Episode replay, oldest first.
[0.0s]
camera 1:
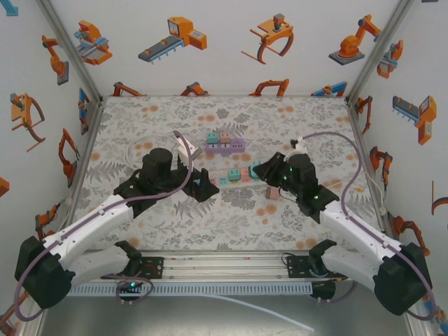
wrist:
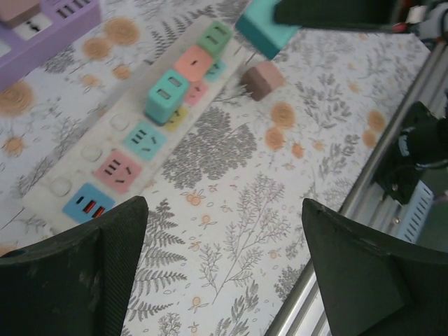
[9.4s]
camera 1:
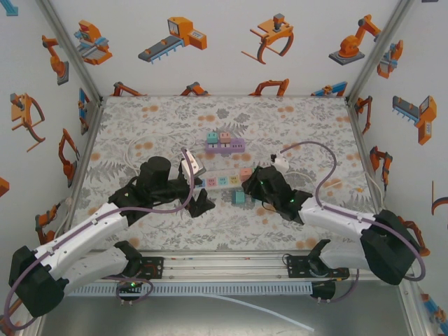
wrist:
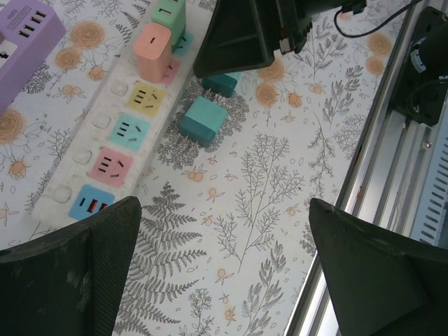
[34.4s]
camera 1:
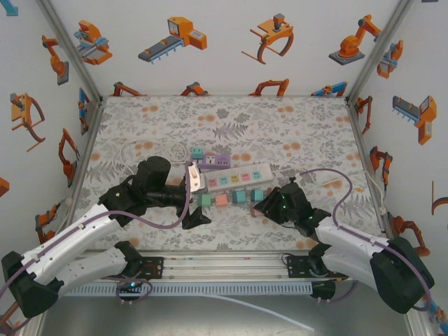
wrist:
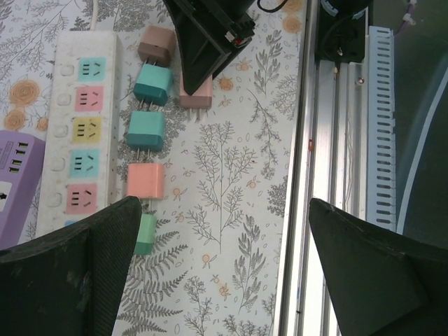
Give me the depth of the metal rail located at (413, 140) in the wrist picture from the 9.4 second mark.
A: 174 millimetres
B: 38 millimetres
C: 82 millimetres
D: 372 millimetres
D
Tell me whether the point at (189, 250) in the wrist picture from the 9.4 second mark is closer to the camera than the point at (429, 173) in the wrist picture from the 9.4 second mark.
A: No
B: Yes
B
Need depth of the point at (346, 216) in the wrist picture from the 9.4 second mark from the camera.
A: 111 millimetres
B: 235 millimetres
A
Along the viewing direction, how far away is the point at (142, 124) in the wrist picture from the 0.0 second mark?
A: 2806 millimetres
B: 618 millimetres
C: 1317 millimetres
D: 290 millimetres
D
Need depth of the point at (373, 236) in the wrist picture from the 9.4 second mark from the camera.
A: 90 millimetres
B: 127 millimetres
A
